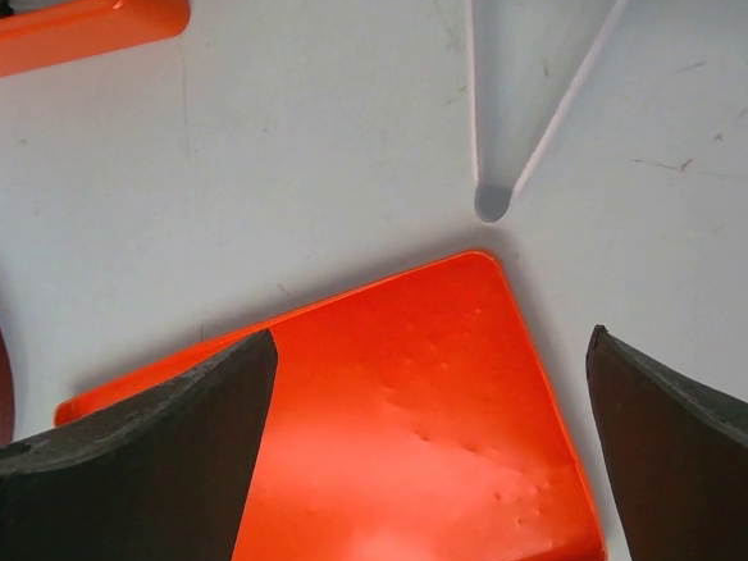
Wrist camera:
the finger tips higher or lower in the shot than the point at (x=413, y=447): higher
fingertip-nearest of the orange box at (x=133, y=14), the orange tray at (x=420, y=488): the orange tray
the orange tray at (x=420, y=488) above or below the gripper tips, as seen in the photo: below
